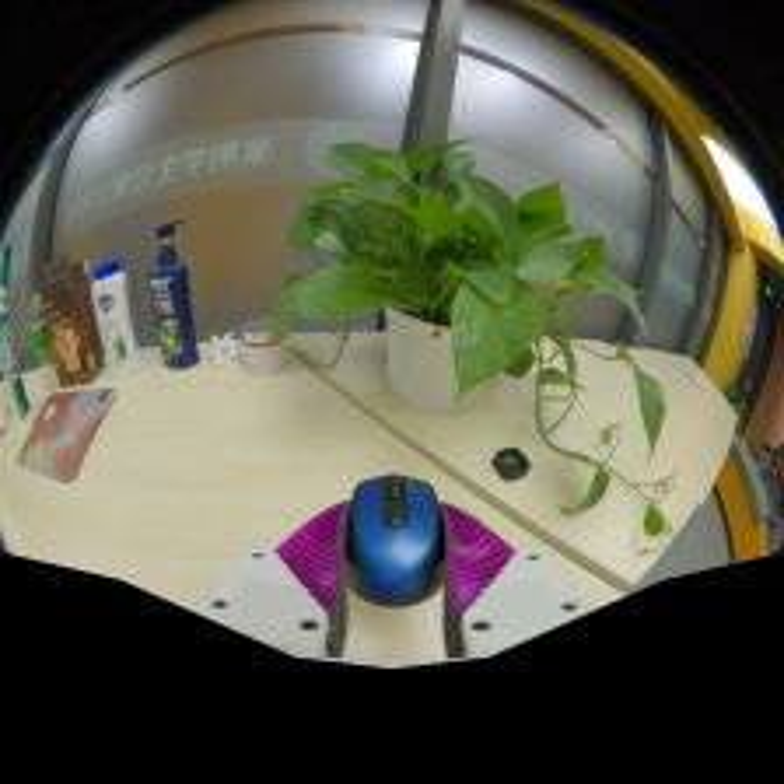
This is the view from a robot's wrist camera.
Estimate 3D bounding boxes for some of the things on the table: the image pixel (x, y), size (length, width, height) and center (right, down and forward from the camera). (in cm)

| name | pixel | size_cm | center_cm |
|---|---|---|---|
| small black object | [509, 463] | [3.7, 3.4, 2.2] | [13.8, 8.8, 33.3] |

